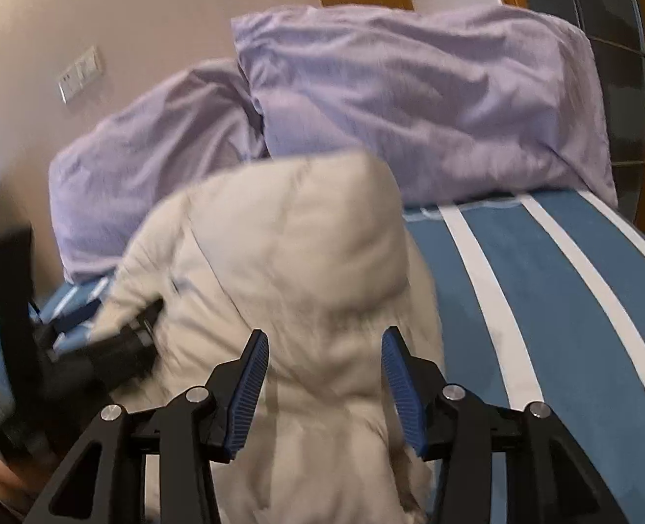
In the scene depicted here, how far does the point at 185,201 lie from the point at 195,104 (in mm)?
315

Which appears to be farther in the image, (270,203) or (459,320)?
(459,320)

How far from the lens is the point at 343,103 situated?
0.376 m

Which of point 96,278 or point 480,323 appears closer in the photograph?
point 480,323

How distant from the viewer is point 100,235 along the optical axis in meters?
0.502

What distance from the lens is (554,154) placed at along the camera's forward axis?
1.151 feet

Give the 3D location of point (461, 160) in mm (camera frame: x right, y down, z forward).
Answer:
(199, -145, 382)

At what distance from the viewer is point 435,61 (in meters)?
0.335

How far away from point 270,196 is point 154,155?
415 millimetres

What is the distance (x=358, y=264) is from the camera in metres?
0.140

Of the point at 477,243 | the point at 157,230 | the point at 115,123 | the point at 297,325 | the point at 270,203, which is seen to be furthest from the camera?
the point at 115,123

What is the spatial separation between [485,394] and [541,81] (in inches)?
17.14

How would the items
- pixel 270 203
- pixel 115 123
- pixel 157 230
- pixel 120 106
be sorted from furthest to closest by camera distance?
1. pixel 120 106
2. pixel 115 123
3. pixel 157 230
4. pixel 270 203

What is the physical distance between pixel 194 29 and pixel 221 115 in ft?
0.726

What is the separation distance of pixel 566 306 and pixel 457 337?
0.122 meters

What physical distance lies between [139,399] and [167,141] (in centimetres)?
44.6

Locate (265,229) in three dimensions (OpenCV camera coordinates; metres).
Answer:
(-0.030, -0.017, 0.158)

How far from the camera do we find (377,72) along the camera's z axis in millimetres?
344

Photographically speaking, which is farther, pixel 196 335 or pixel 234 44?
pixel 234 44

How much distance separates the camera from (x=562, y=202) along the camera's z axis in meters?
0.351

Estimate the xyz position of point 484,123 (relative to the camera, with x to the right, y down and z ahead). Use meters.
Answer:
(0.237, -0.202, 0.362)

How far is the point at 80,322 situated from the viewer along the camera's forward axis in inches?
7.81

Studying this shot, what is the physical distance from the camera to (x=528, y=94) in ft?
1.020
